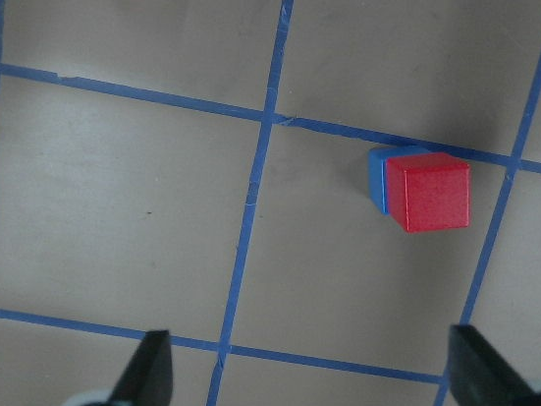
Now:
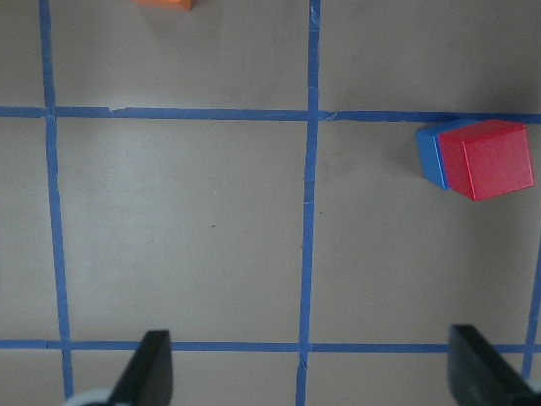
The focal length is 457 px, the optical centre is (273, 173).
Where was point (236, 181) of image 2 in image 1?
[179, 171]
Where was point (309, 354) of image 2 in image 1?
[228, 355]
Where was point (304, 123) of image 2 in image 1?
[258, 123]
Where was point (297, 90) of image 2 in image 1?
[256, 89]
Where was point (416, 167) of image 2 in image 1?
[364, 186]
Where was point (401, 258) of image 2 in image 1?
[334, 274]
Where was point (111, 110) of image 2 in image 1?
[59, 77]
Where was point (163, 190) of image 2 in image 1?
[102, 168]
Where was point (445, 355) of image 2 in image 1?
[363, 375]
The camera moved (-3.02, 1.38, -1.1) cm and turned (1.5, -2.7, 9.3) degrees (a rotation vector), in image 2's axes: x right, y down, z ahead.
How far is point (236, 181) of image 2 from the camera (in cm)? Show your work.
In image 1: (179, 171)
Lens distortion: small
Without the rotation = (179, 171) rotated by (-1.5, 2.7, -9.3) degrees = (203, 196)
Disparity in x = 203 - 236 = -33 px
Pixels from centre = 203 - 273 = -70 px
Depth = (focal length * move right - pixels from centre * move ahead) / disparity = (457 * (-3.02) - (-70) * (-1.1)) / (-33) = (-1380.14 - 77) / (-33) = -1457.14 / (-33) = 44.2 cm
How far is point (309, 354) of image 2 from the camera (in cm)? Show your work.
In image 1: (228, 355)
Lens distortion: small
Without the rotation = (228, 355) rotated by (-1.5, 2.7, -9.3) degrees = (280, 372)
Disparity in x = 280 - 309 = -29 px
Pixels from centre = 280 - 273 = 7 px
Depth = (focal length * move right - pixels from centre * move ahead) / disparity = (457 * (-3.02) - 7 * (-1.1)) / (-29) = (-1380.14 - (-7.7)) / (-29) = -1372.44 / (-29) = 47.3 cm
